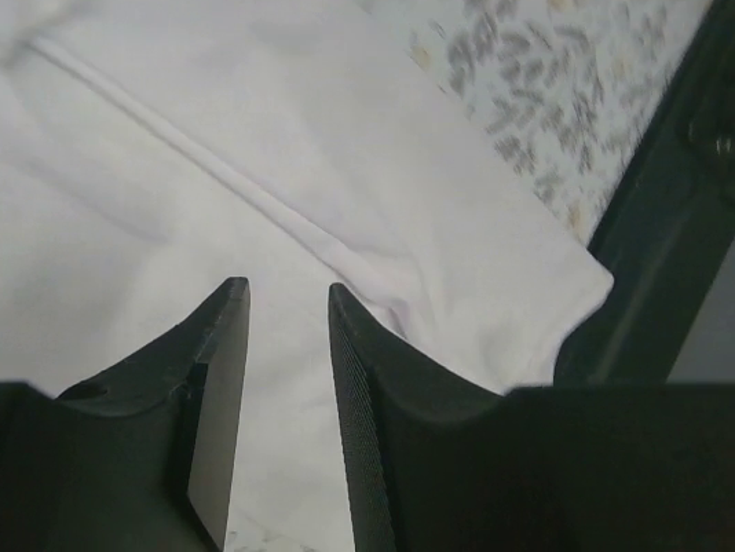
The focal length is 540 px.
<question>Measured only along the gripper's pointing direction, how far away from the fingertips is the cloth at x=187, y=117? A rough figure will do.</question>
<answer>Roughly 0.10 metres.</answer>
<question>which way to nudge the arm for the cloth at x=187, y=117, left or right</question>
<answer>Should be left.</answer>
